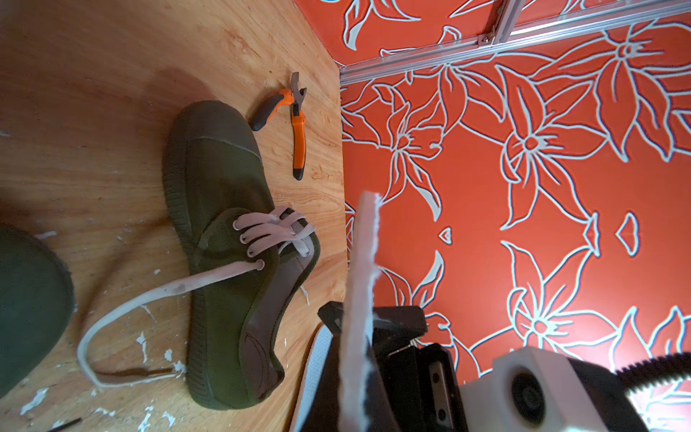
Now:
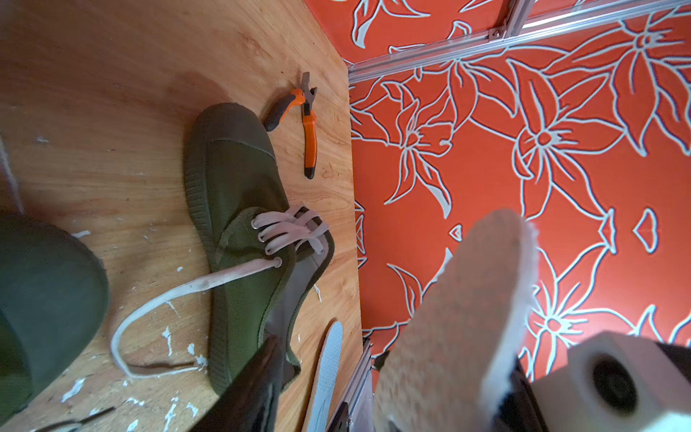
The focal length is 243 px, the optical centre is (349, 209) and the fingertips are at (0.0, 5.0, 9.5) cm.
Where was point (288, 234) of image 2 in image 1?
[271, 236]
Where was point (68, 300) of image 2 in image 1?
[25, 305]
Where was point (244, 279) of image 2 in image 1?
[224, 282]
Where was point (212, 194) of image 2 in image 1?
[192, 194]
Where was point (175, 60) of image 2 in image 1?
[155, 56]
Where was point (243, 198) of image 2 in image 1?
[225, 198]
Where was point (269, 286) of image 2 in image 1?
[251, 289]
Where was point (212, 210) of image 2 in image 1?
[191, 211]
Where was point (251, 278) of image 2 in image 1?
[231, 281]
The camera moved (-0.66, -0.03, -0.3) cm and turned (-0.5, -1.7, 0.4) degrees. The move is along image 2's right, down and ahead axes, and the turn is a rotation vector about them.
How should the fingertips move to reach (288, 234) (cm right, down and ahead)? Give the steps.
In image 1: (271, 236)
Lens distortion: small
With the camera's turn undone = (271, 236) rotated by (0.5, 1.7, -0.4) degrees = (279, 234)
Parallax in x = 279 - 288 = -9 px, too small to triangulate
Estimated depth ≈ 20.0 cm
Right of the camera = (x - centre x) · depth / focal length = (288 - 349) · 20.0 / 243 = -5.0 cm
Down from the camera = (y - centre y) · depth / focal length = (234 - 209) · 20.0 / 243 = 2.1 cm
From the fingertips = (right, down, depth) - fingertips = (-5.0, 2.1, 20.0) - (0.0, 5.0, 9.5) = (-5.0, -2.9, 10.5) cm
Would closing now pinch that exact spot? no
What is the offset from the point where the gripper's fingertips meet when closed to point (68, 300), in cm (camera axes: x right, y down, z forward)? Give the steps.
In image 1: (25, 305)
Lens distortion: small
With the camera's turn undone = (25, 305) rotated by (0.5, 1.7, -0.4) degrees = (46, 301)
Parallax in x = 46 - 68 = -22 px
Pixels from centre = 46 - 349 = -303 px
Depth = (focal length · move right - pixels from centre · move ahead) / parallax = (243 · (-0.66) - (-303) · (-0.3)) / (-22) = (-160.38 - 90.9) / (-22) = -251.28 / (-22) = 11.4 cm
Right of the camera ≈ -13.3 cm
Down from the camera ≈ 4.0 cm
From the fingertips = (right, down, depth) - fingertips = (-13.3, 4.0, 11.4) - (0.0, 5.0, 9.5) = (-13.3, -1.0, 1.9) cm
Would closing now pinch that exact spot? no
